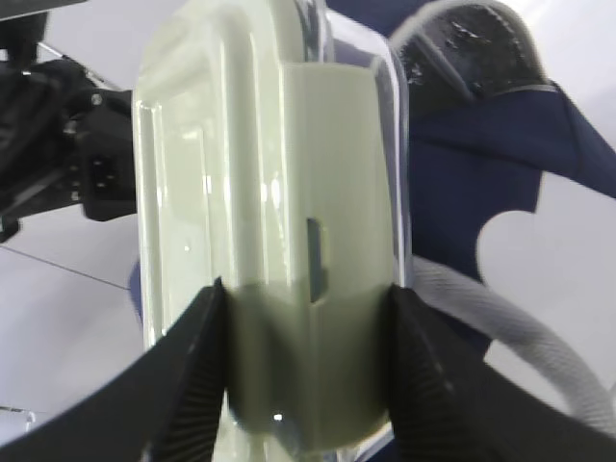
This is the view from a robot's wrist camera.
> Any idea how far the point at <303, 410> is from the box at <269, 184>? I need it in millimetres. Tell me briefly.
A string stretched from the point at <303, 410> to the box at <269, 184> would measure 48 millimetres.
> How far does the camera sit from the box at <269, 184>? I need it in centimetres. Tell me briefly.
The z-distance from the camera to the box at <269, 184> is 10.2 centimetres.
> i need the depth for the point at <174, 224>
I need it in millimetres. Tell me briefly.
In camera coordinates, the point at <174, 224> has a depth of 151 millimetres.
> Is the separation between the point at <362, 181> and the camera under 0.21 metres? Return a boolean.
true
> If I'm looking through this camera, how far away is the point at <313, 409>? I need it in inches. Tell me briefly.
Relative to the camera, the point at <313, 409> sits at a depth of 3.9 inches.
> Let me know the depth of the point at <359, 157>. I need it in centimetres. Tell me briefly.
The camera sees the point at <359, 157> at a depth of 10.4 centimetres.
